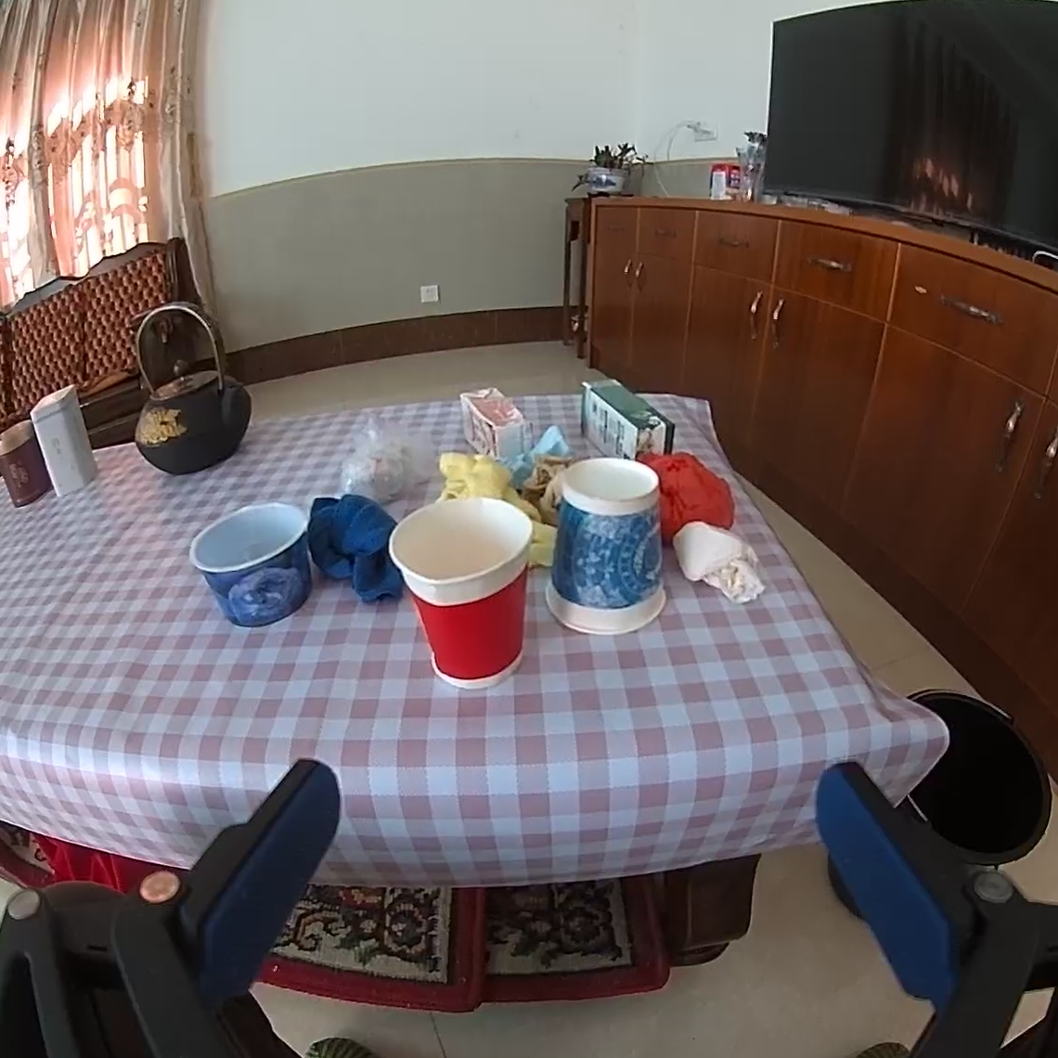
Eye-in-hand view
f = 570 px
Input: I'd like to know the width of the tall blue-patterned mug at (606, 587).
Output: 58 millimeters
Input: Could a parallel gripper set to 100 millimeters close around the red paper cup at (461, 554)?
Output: yes
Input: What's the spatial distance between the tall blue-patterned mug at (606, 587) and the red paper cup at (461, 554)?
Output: 90 millimeters
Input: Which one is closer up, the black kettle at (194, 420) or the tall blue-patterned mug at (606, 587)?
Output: the tall blue-patterned mug
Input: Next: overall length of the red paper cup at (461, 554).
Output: 95 millimeters
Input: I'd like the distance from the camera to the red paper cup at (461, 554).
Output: 259 millimeters
